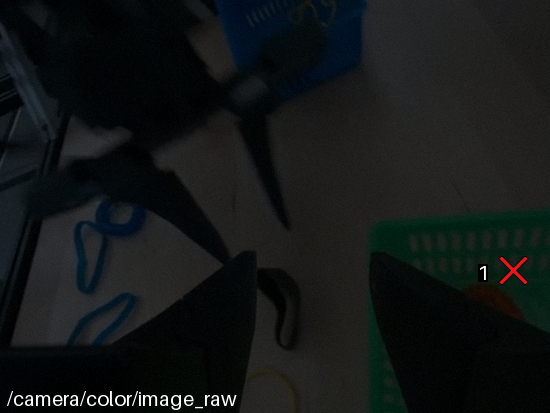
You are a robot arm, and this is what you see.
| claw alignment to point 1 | 115 mm right, then 49 mm down. |
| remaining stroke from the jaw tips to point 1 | 80 mm. |
